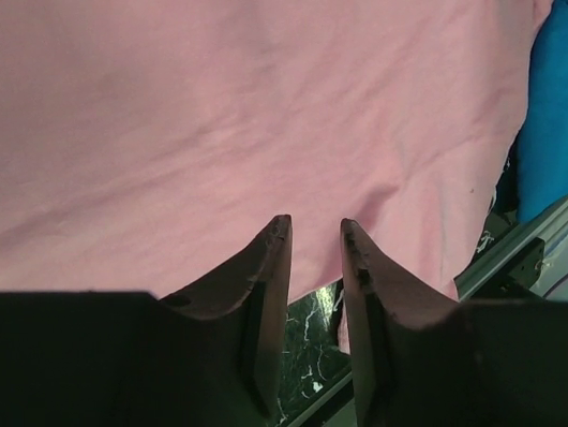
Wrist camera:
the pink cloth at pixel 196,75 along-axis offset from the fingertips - 8 cm.
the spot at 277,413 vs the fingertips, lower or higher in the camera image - Lower.
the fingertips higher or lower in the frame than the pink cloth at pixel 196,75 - Lower.
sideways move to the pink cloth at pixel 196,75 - 6 cm left.
